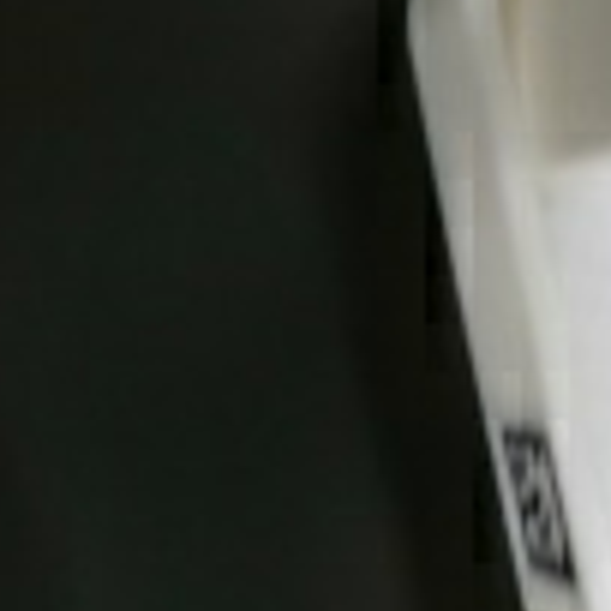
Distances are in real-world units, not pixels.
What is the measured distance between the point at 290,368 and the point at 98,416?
4.4cm

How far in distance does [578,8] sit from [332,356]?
6.8 centimetres

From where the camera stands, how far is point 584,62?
0.18 meters

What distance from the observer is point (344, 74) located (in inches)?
8.72

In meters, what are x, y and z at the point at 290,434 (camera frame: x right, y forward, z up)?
(-0.003, 0.217, -0.017)

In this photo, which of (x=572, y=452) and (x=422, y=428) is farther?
(x=422, y=428)

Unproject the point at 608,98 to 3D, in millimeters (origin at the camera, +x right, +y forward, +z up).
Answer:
(53, 177, 21)

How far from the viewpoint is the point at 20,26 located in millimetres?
203

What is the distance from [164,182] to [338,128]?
41 millimetres

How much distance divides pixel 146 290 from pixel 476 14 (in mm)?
78

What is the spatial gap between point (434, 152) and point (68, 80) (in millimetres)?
84

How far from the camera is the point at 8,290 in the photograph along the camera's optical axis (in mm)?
202

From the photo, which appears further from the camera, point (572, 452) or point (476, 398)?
point (476, 398)

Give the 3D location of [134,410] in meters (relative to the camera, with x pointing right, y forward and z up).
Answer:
(-0.038, 0.208, -0.013)

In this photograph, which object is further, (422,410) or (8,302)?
(422,410)

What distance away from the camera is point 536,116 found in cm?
20.4

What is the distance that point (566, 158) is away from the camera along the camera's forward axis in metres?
0.19

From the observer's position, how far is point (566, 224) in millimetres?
230

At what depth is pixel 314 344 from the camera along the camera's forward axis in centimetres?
21.9

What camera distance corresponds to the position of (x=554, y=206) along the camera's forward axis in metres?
0.23
